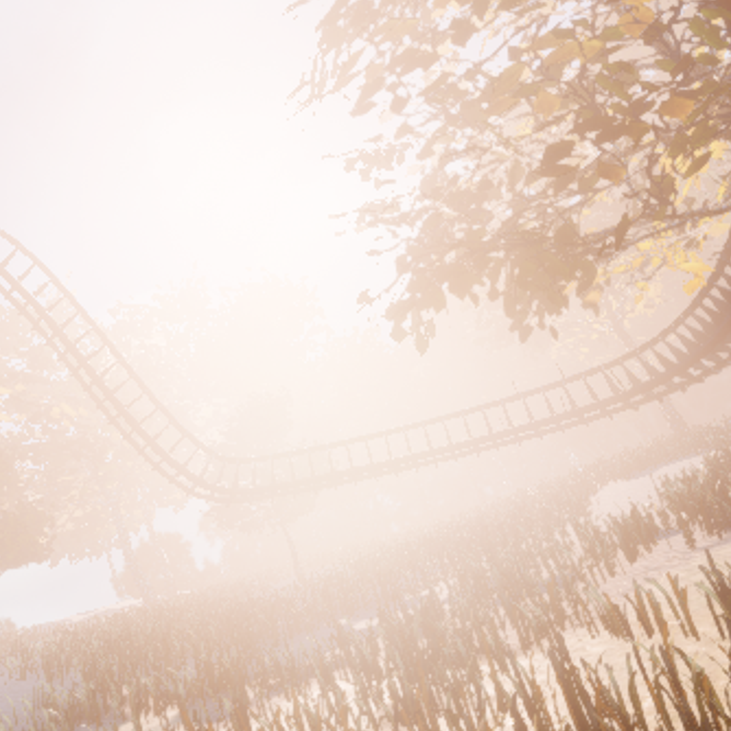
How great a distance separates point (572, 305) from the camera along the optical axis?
263 ft

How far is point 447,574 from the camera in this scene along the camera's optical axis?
2748cm

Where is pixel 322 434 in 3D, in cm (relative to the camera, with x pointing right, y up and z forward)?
(-501, -705, 7459)

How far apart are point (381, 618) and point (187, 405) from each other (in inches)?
1483

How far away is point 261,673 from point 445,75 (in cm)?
1569

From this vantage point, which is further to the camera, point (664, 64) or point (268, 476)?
point (268, 476)

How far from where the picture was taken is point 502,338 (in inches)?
1941

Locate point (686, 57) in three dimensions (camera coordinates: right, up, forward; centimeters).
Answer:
(462, 455, 1058)

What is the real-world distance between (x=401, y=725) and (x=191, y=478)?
60.8 feet

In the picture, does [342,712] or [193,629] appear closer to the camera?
[342,712]

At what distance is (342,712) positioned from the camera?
438 inches

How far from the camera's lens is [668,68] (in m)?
11.1

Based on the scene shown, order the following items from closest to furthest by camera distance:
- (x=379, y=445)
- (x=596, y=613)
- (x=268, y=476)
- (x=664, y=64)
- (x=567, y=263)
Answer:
(x=664, y=64) → (x=567, y=263) → (x=596, y=613) → (x=268, y=476) → (x=379, y=445)

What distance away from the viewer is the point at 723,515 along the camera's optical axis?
66.2 ft

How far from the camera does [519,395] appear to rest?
31.2m

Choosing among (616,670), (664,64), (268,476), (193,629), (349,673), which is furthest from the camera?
(268,476)

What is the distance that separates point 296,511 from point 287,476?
5.52 metres

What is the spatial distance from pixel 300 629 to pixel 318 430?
49.7 meters

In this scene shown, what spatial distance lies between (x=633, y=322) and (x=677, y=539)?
5710 centimetres

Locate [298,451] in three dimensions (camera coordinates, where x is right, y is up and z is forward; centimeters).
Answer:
(-324, -382, 3195)

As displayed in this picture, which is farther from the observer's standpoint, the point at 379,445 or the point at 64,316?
the point at 379,445

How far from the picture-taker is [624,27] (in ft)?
34.6

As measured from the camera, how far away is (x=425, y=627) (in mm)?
16046
